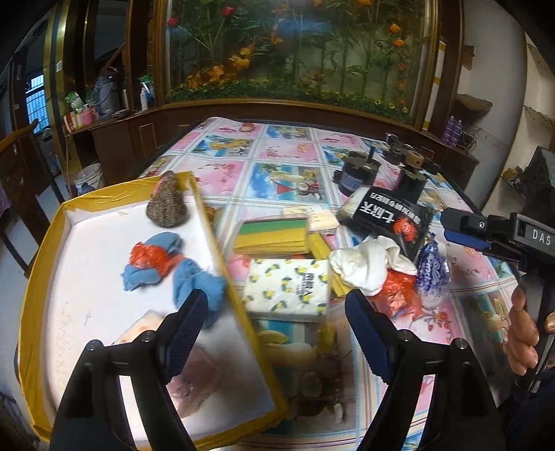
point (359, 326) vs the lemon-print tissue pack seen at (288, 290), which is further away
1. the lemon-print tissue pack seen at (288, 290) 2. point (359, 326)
1. the lemon-print tissue pack seen at (288, 290)
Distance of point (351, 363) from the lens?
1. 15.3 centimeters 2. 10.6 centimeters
1. 15.3 centimeters
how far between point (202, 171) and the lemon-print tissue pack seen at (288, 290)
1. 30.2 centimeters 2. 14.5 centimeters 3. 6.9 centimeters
1. 30.2 centimeters
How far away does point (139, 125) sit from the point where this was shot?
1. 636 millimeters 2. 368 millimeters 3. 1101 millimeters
3. 1101 millimeters
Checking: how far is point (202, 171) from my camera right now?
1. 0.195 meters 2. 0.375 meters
2. 0.375 meters
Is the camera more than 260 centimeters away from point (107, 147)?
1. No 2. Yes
1. No
